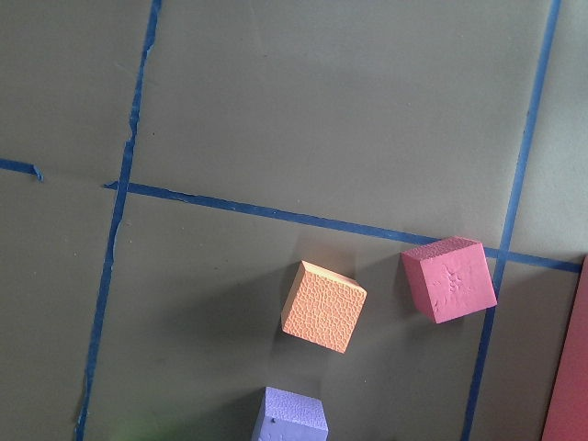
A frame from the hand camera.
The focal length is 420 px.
### How far is the spot at (44, 385) from where the picture was taken?
Around 17.0 inches

### Compute the norm of the vector from the spot at (277, 216) to the spot at (260, 102).
Around 4.6 inches

### What is the distance between the camera and the spot at (260, 102)?
Around 16.9 inches

### need distance the spot at (436, 157) to the spot at (130, 423)
Around 16.5 inches

### depth of the spot at (277, 216)
Around 17.1 inches

### Quick one: depth of the spot at (104, 293)?
Around 17.0 inches

